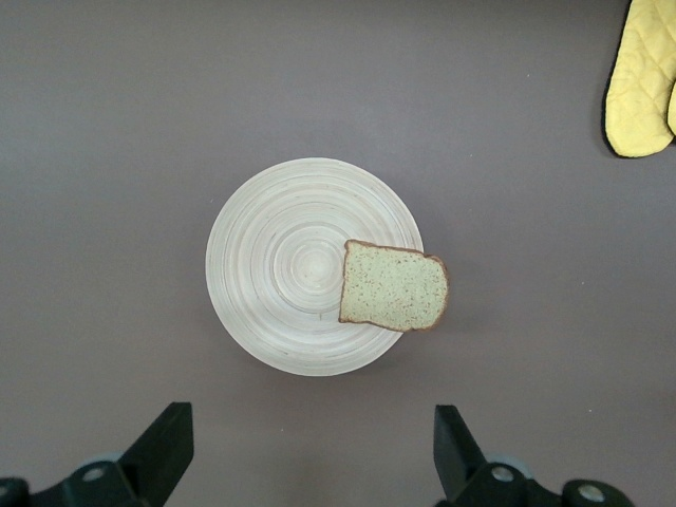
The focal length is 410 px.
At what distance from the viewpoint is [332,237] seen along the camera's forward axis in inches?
22.65

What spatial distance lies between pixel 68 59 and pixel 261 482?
2.226ft

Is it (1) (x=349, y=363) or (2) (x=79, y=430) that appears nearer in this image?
(1) (x=349, y=363)

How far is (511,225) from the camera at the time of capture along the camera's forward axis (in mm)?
571

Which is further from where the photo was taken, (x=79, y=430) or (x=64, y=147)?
(x=79, y=430)

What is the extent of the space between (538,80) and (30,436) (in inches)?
36.07

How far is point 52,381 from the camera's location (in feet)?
2.042

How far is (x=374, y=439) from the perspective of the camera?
0.614m

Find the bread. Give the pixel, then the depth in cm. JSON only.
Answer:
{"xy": [394, 287], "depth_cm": 53.7}

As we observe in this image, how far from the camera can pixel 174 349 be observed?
2.004ft

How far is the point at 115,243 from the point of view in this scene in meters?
0.596

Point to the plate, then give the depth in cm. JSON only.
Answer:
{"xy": [285, 264], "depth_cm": 58.3}

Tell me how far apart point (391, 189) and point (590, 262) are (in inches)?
11.91

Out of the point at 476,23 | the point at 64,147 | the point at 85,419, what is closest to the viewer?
the point at 476,23

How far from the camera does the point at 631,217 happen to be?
0.562 m

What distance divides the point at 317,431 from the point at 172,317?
0.906 ft

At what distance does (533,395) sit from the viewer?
0.596 m

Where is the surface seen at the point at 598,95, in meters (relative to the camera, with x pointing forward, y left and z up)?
(0.546, -0.346, 0.219)

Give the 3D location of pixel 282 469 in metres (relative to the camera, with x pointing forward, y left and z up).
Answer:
(0.624, 0.090, -0.324)
